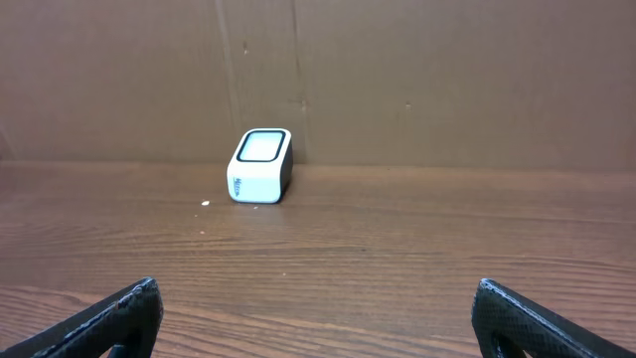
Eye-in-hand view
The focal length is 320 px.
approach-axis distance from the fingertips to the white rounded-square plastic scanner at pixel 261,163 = 16.2 inches
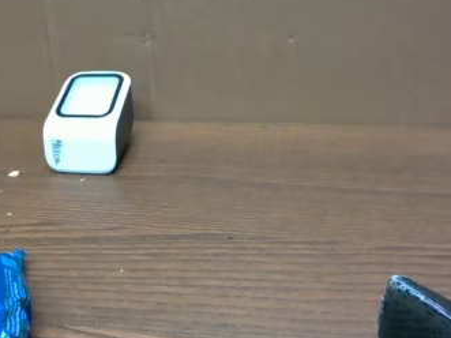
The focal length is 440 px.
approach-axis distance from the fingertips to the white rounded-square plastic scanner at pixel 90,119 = 16.2 inches
